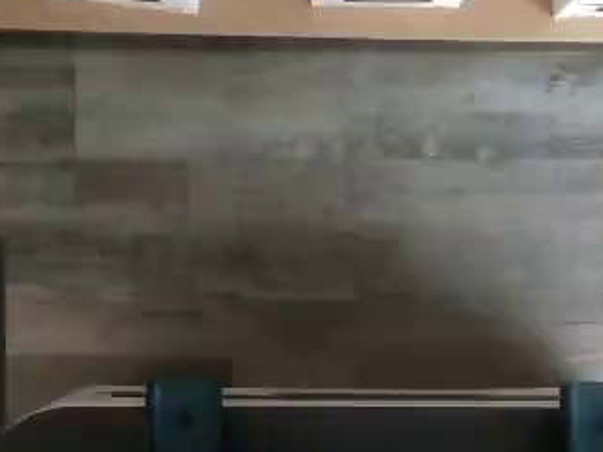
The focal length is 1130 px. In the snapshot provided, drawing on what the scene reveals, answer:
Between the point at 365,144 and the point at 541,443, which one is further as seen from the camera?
the point at 365,144

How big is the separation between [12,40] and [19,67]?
24 mm

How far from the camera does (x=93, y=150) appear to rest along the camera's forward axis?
101.0cm

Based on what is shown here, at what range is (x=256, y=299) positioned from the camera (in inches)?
39.44

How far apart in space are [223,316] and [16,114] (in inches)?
10.11

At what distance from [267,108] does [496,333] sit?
0.281 metres

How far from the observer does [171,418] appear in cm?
64.8

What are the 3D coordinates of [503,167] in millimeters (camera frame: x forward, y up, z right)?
(991, 51, 176)

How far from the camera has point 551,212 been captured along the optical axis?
3.246 feet

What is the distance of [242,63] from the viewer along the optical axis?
100.5 centimetres

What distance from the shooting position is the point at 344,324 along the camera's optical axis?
0.997 metres

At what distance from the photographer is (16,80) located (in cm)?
101.3

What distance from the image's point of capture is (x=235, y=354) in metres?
1.002

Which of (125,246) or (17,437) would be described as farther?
(125,246)

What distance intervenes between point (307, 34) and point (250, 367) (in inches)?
11.57

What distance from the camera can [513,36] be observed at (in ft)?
3.014

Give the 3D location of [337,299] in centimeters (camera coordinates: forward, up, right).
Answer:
(99.8, -6.5, 3.2)

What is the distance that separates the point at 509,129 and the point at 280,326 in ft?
0.865

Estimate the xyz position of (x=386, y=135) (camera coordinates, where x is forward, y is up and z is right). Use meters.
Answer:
(0.997, 0.080, 0.075)

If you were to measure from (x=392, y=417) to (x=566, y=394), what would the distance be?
101 mm
